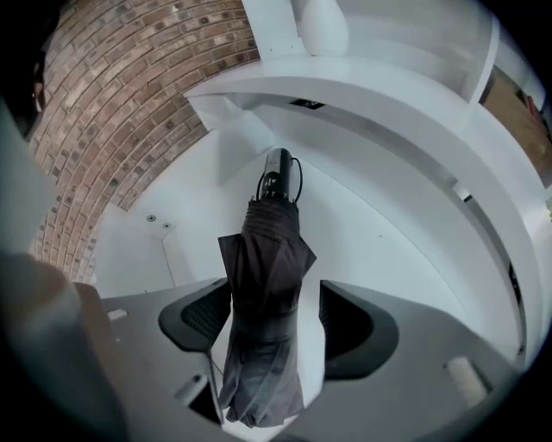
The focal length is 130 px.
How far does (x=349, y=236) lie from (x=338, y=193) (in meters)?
0.106

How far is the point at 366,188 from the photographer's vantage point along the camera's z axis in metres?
0.253

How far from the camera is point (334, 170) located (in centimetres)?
29.1

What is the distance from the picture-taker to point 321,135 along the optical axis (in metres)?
0.242

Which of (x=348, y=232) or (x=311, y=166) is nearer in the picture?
(x=348, y=232)

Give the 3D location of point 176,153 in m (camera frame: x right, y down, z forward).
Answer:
(-0.494, -0.324, 0.525)

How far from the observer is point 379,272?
224 mm

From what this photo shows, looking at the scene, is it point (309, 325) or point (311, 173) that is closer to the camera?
point (309, 325)

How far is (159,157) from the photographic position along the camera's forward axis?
47.4 cm

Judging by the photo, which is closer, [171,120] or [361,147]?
[361,147]

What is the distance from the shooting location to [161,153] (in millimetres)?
471

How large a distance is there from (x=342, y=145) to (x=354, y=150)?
0.027 meters

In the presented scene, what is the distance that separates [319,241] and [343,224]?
68 mm

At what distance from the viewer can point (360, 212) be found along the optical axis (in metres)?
0.274

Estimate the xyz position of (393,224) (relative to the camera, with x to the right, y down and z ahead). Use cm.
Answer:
(28.2, 1.7, 24.6)

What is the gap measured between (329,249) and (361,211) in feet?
0.390

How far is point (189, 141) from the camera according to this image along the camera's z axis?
531 millimetres
